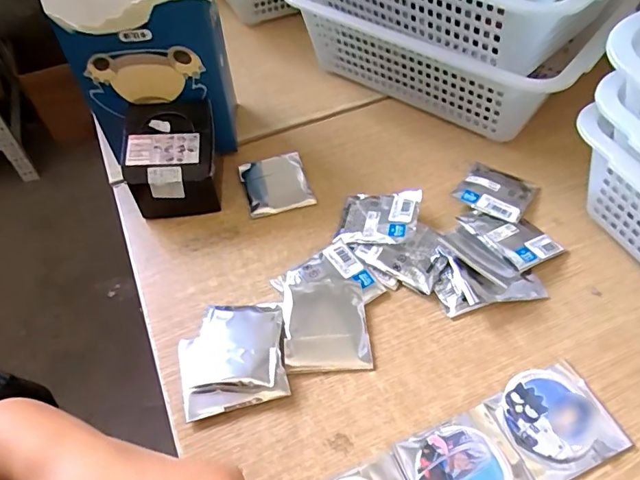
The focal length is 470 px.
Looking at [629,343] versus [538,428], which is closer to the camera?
[538,428]

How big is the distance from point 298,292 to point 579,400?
0.231 meters

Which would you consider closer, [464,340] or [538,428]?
[538,428]

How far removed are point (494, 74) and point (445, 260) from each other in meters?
0.191

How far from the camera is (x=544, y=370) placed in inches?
14.35

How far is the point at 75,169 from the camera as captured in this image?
58.07 inches

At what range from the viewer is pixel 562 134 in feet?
1.787

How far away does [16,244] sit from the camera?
1538 millimetres

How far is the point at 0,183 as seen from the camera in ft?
5.264

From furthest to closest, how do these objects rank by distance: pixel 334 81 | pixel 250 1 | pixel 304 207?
pixel 250 1 > pixel 334 81 > pixel 304 207

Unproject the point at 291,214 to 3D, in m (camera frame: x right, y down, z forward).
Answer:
(-0.029, -0.025, 0.481)

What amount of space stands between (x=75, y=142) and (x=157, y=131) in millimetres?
1445

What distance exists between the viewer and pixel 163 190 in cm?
44.9

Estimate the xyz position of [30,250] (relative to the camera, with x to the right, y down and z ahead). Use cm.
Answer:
(-93.0, 3.4, 152.2)

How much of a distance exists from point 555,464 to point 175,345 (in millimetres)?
296

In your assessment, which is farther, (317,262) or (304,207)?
(304,207)

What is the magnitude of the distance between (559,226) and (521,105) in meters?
0.129

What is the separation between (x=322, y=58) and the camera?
0.624 meters

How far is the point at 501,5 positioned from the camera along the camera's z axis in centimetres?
40.0

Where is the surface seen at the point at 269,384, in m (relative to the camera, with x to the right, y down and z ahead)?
(-0.037, 0.108, 0.354)

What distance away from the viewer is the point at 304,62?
66.4cm

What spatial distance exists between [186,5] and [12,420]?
0.344 m

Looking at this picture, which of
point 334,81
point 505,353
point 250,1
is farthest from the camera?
point 250,1
